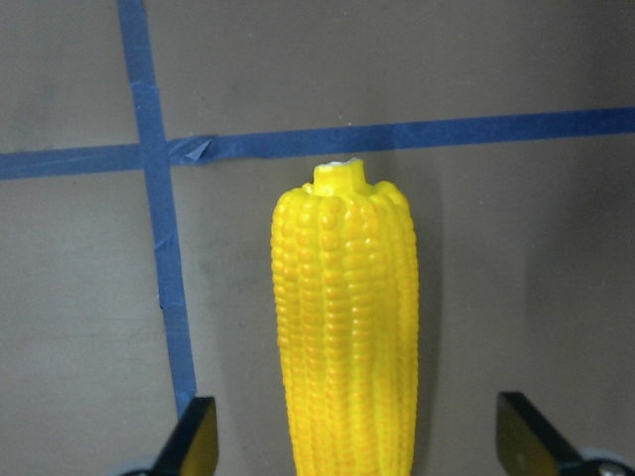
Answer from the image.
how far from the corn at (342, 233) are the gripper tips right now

0.06 m

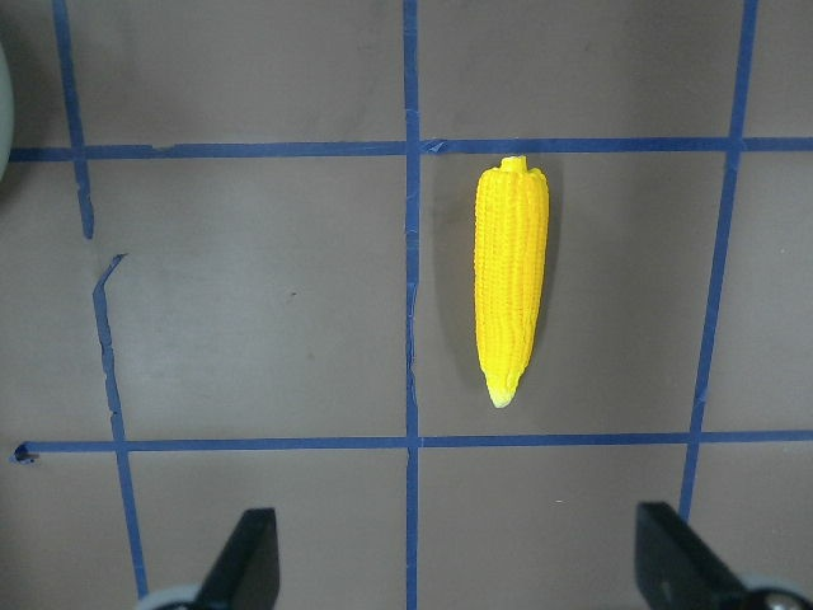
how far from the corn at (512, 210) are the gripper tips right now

0.27 m

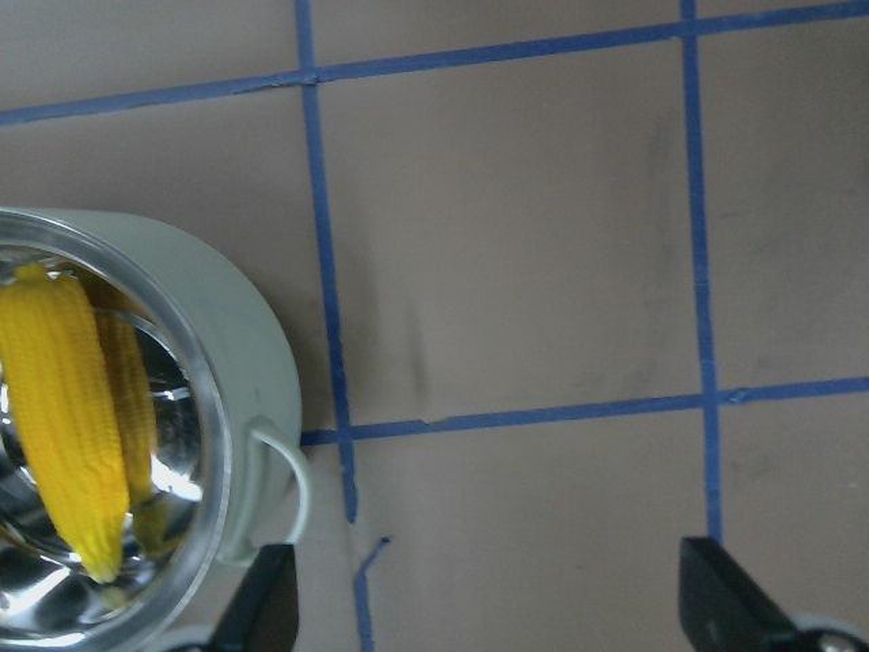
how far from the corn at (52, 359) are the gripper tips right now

0.26 m

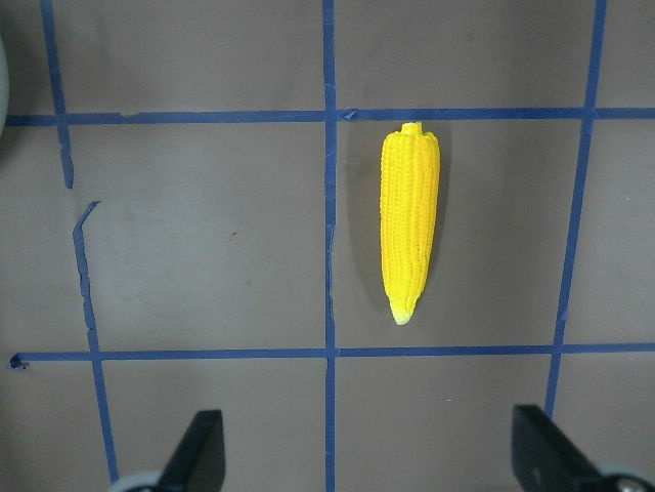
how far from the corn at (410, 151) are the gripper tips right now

0.28 m

